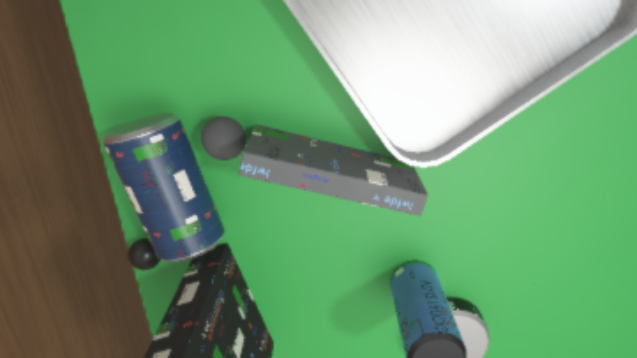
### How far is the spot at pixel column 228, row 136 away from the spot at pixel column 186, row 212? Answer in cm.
8 centimeters

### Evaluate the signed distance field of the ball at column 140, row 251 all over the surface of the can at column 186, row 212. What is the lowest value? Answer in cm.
1 centimeter

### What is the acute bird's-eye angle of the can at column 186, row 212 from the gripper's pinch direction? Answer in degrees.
75°

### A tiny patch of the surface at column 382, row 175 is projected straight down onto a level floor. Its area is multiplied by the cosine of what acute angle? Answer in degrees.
89°

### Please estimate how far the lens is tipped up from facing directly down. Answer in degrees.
20°

